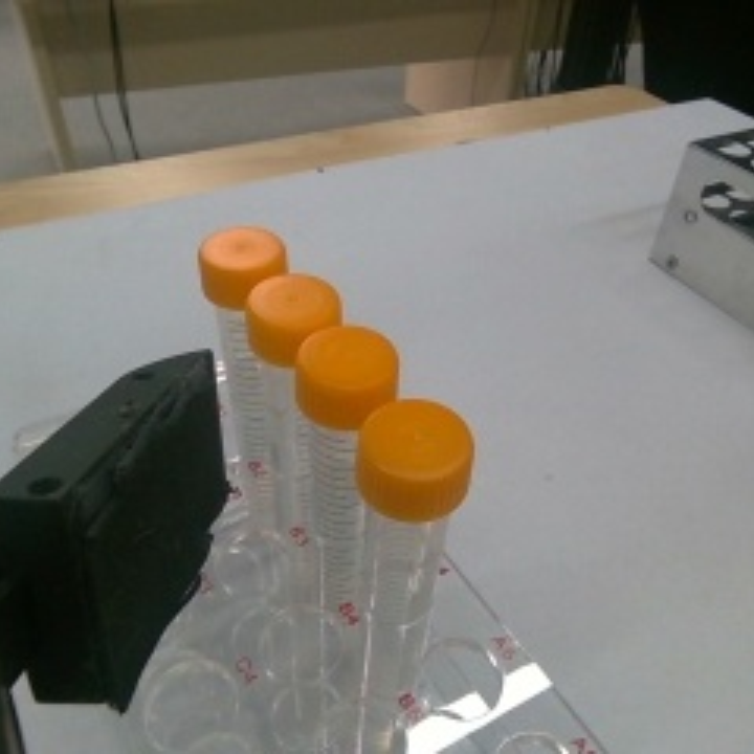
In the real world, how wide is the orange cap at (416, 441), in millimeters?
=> Approximately 20mm
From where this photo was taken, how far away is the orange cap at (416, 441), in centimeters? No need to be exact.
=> Approximately 12cm
